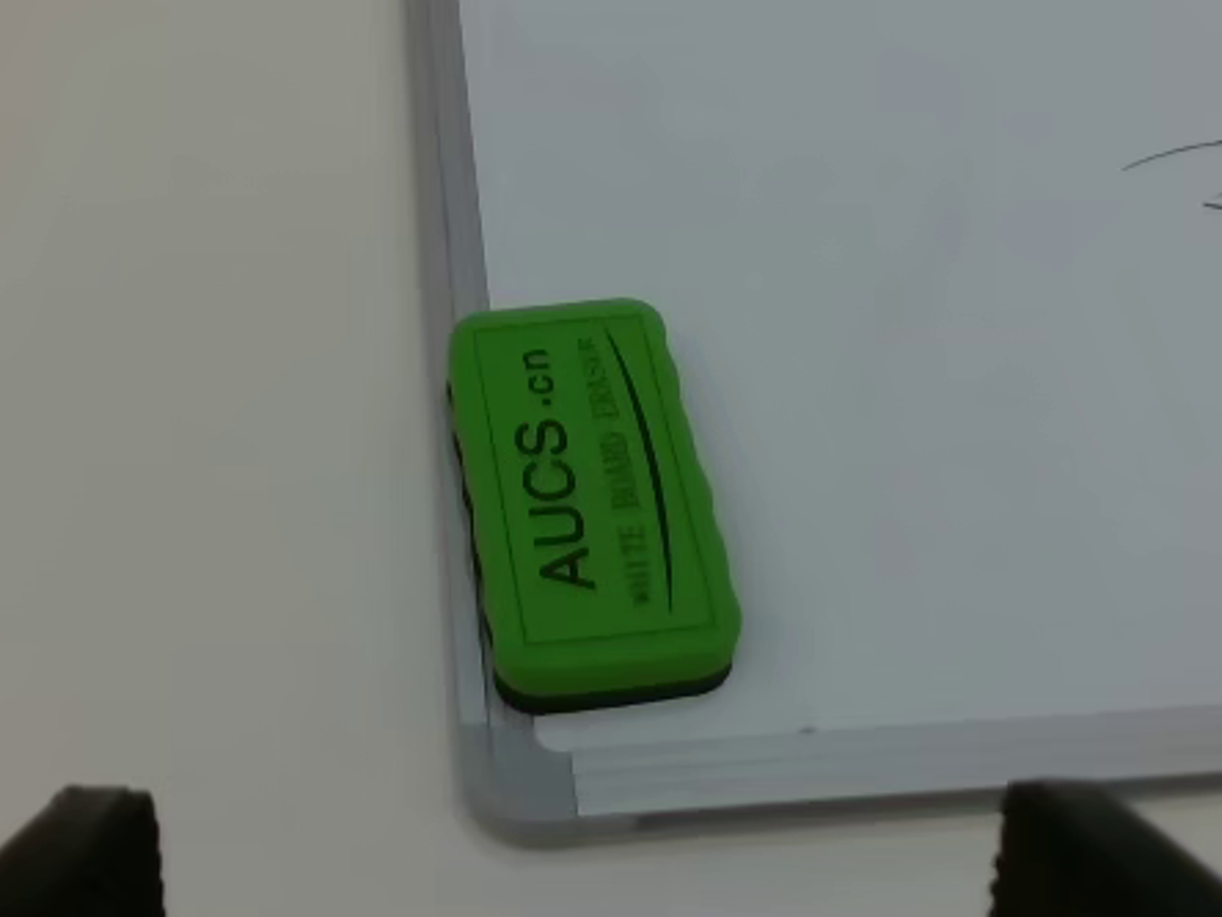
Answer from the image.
The real width of the eraser @ (590, 497) is roughly 5.8 centimetres.
Seen from the camera, the eraser @ (590, 497) lies at a depth of 39.7 centimetres.
